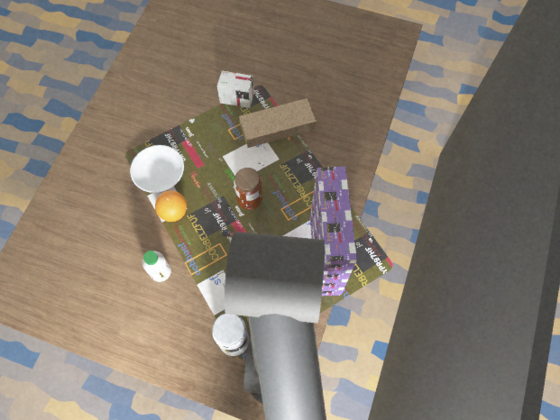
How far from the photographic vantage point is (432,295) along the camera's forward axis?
4.384 feet

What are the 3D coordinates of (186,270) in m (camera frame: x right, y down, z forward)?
(-0.224, 0.145, 1.234)

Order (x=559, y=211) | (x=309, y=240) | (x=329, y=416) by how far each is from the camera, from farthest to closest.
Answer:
(x=329, y=416) → (x=559, y=211) → (x=309, y=240)

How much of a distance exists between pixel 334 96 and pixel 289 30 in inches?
10.46

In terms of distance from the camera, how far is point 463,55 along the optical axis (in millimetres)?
2295

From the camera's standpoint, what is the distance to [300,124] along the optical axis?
134.8 cm

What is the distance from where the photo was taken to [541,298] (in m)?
0.666

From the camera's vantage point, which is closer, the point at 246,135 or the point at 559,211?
the point at 559,211

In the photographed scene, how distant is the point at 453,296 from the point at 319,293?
25.44 inches

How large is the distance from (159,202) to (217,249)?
0.180 meters

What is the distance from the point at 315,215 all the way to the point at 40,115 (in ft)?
5.103

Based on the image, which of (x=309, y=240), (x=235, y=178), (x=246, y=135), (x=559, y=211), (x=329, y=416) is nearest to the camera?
(x=309, y=240)

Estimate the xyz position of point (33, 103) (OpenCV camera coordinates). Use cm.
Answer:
(-105.3, -45.7, 219.6)

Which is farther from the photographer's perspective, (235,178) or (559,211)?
(235,178)

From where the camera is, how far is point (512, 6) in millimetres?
2405

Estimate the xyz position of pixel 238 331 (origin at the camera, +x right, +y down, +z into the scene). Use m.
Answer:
(-0.083, 0.243, 1.036)

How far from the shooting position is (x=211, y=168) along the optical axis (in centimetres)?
134.4

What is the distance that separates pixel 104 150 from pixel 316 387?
3.196 feet

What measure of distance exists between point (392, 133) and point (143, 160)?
1.154m

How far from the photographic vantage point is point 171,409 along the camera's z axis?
1.712 meters

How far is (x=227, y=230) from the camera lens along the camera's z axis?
127.5 centimetres

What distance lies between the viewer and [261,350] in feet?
1.999
